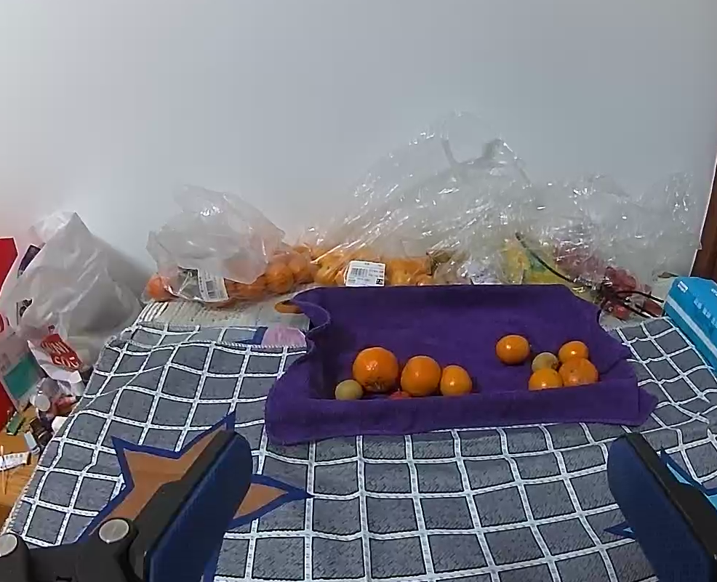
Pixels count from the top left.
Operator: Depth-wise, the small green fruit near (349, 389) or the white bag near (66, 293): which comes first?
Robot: The small green fruit
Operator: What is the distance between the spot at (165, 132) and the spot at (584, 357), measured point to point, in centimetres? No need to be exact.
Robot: 65 cm
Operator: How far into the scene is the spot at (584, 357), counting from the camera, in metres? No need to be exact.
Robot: 0.43 m
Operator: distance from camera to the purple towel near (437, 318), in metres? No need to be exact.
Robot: 0.54 m
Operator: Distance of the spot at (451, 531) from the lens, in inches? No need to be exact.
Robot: 11 in
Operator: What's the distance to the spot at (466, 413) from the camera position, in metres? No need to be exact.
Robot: 0.38 m
